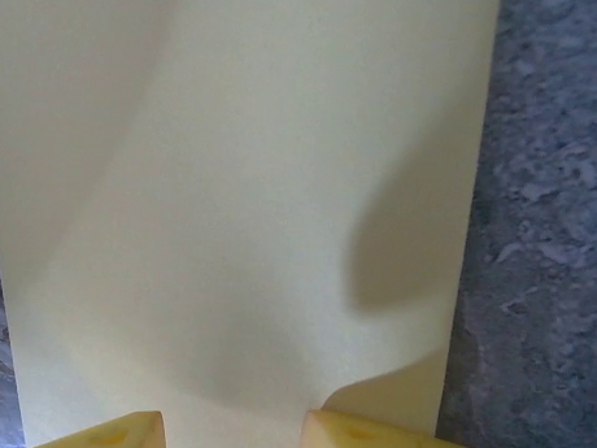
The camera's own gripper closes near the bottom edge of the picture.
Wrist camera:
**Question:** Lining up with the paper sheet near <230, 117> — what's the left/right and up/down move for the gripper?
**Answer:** 0.2 centimeters to the left / 5.5 centimeters up

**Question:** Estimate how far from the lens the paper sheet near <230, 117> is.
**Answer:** approximately 8.1 centimeters

